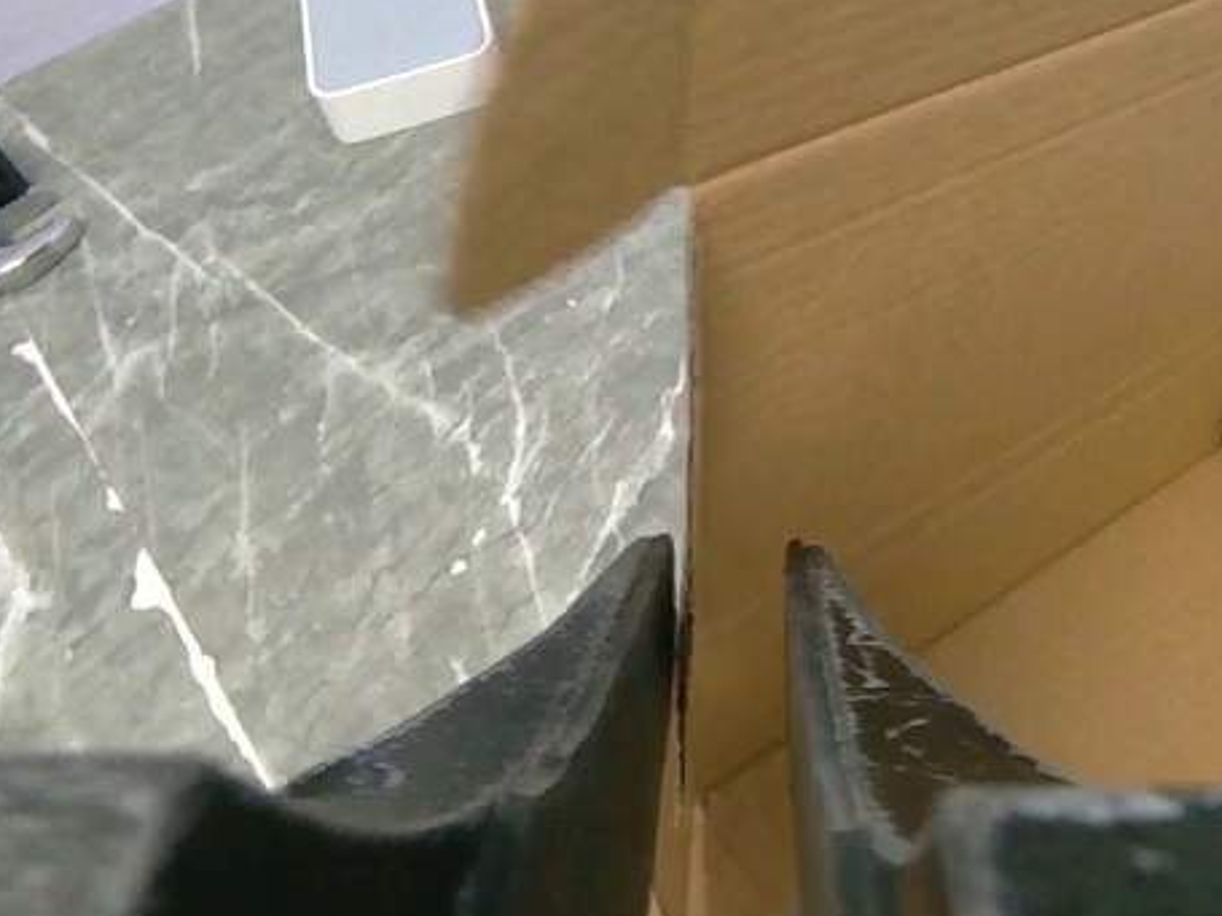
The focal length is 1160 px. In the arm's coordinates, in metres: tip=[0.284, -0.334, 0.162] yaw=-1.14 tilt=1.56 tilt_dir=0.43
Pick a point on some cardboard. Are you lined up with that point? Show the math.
Cardboard: at (1062, 84)
Where the gripper would land, going straight down: (813, 900)
Offset right in the picture ~ 0.048 m
Offset up in the picture ~ 0.059 m
Picture right, in the arm's axes = (cos(yaw), sin(yaw)) = (cos(-1.14), sin(-1.14)) = (0.418, -0.909)
Picture up, in the arm's axes = (-sin(yaw), cos(yaw)) = (0.909, 0.418)
Move = offset right * picture right + offset up * picture up = 0.048 * (0.418, -0.909) + 0.059 * (0.909, 0.418) = (0.074, -0.019) m
Goal = tip + move = (0.284, -0.334) + (0.074, -0.019) = (0.358, -0.353) m
Distance to move = sqrt(0.074**2 + (-0.019)**2) = 0.076 m
Lined up (within 0.02 m)? 0.076 >= 0.02, so no
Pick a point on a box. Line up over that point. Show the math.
Box: at (398, 41)
Where the gripper would land, going straight down: (813, 900)
Offset right in the picture ~ -0.149 m
Offset up in the picture ~ 0.303 m
Picture right, in the arm's axes = (cos(yaw), sin(yaw)) = (cos(-1.14), sin(-1.14)) = (0.418, -0.909)
Picture up, in the arm's axes = (-sin(yaw), cos(yaw)) = (0.909, 0.418)
Move = offset right * picture right + offset up * picture up = -0.149 * (0.418, -0.909) + 0.303 * (0.909, 0.418) = (0.213, 0.262) m
Goal = tip + move = (0.284, -0.334) + (0.213, 0.262) = (0.497, -0.072) m
Distance to move = sqrt(0.213**2 + 0.262**2) = 0.338 m
Lined up to begin with (within 0.02 m)? 0.338 >= 0.02, so no
